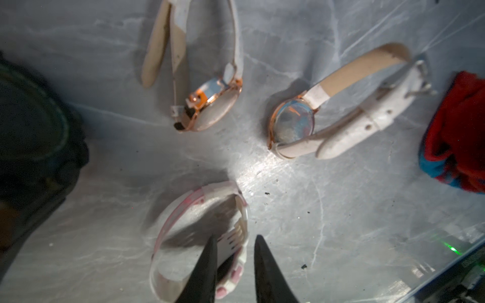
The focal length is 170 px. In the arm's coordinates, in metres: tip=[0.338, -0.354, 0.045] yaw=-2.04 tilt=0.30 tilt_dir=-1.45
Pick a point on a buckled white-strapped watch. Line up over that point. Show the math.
Buckled white-strapped watch: pixel (292, 123)
Going straight down, the gripper lands at: (234, 235)
Offset right in the picture ≈ 0.038 m
Offset up in the picture ≈ 0.060 m
Picture right, in the arm's axes = (cos(yaw), sin(yaw)) = (cos(-2.04), sin(-2.04)) = (-0.452, -0.892)
Picture up, in the arm's axes = (-sin(yaw), cos(yaw)) = (0.892, -0.452)
Move = offset right · picture right + offset up · picture up = 0.038 · (-0.452, -0.892) + 0.060 · (0.892, -0.452) = (0.036, -0.061) m
New position = tip + move = (0.338, -0.354) + (0.036, -0.061) = (0.374, -0.415) m
Distance to move = √(0.036² + (-0.061)²) = 0.071 m
Already lined up (within 0.02 m)? 0.071 ≥ 0.02, so no
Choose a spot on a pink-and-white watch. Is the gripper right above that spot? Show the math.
Pink-and-white watch: pixel (217, 188)
Going straight down, the gripper lands at: (234, 235)
Offset right in the picture ≈ -0.008 m
Offset up in the picture ≈ 0.025 m
Picture right, in the arm's axes = (cos(yaw), sin(yaw)) = (cos(-2.04), sin(-2.04)) = (-0.452, -0.892)
Picture up, in the arm's axes = (-sin(yaw), cos(yaw)) = (0.892, -0.452)
Move = offset right · picture right + offset up · picture up = -0.008 · (-0.452, -0.892) + 0.025 · (0.892, -0.452) = (0.026, -0.004) m
New position = tip + move = (0.338, -0.354) + (0.026, -0.004) = (0.364, -0.358) m
Distance to move = √(0.026² + (-0.004)²) = 0.026 m
Lined up (within 0.02 m)? 0.026 ≥ 0.02, so no
